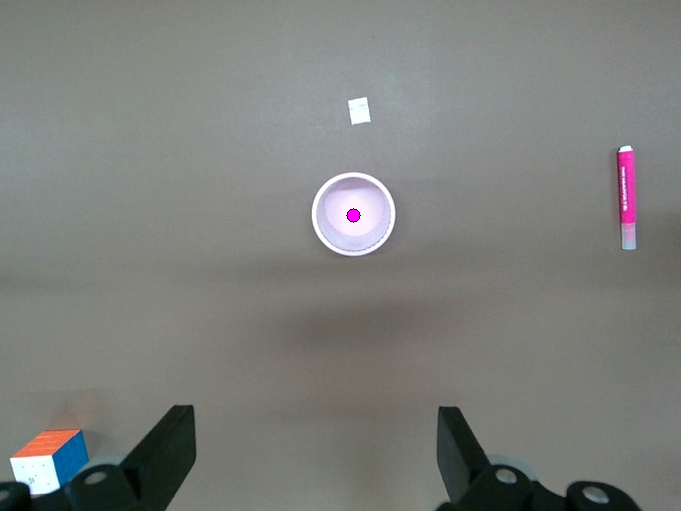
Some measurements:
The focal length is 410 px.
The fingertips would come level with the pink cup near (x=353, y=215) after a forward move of 0.382 m.
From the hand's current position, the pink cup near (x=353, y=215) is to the right.
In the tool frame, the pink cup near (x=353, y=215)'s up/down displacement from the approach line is 0.087 m up.
